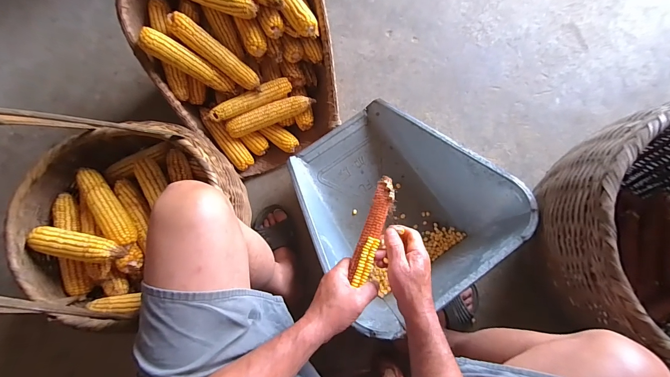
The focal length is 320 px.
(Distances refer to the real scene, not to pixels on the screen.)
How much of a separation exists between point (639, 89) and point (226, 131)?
118.6cm

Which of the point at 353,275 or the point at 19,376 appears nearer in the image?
the point at 353,275

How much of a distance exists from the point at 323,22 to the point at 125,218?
61.3cm

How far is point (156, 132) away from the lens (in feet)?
1.828

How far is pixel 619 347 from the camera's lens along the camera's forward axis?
373 millimetres

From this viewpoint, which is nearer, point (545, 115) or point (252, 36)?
point (252, 36)

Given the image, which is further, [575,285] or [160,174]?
[160,174]

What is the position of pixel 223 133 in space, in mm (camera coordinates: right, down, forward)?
(-287, -140, 813)

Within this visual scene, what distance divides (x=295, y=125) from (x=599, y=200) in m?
0.656

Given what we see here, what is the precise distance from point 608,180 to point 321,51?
0.629 metres

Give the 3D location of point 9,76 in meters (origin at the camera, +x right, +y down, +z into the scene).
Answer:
(-0.929, -0.320, 0.902)

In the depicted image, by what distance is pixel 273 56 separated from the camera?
2.535ft

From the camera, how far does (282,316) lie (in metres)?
0.512

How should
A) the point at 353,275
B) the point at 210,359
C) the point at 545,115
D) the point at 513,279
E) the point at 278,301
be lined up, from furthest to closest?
1. the point at 545,115
2. the point at 513,279
3. the point at 278,301
4. the point at 353,275
5. the point at 210,359

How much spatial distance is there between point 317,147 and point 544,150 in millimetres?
628

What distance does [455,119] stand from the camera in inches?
35.56

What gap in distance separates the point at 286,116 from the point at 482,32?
26.29 inches

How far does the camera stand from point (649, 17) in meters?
0.978

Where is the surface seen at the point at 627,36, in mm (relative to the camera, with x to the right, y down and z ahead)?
(895, -464, 967)

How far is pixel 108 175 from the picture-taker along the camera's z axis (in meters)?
0.697

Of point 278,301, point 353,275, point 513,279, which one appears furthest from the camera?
point 513,279

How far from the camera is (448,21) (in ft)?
3.196

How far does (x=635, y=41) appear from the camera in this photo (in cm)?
96.2
